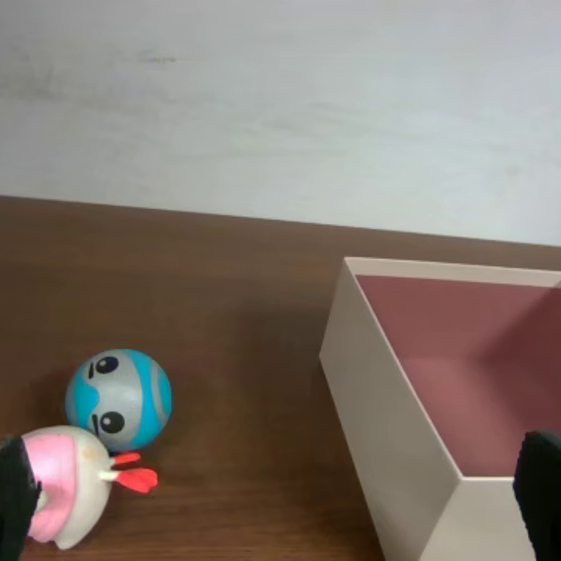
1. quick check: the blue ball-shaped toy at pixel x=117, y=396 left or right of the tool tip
Left.
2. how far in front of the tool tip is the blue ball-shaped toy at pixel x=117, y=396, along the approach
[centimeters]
14.3 centimeters.
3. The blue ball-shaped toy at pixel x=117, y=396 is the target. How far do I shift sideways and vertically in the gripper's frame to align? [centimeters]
Left: 8.6 centimeters, down: 10.1 centimeters.
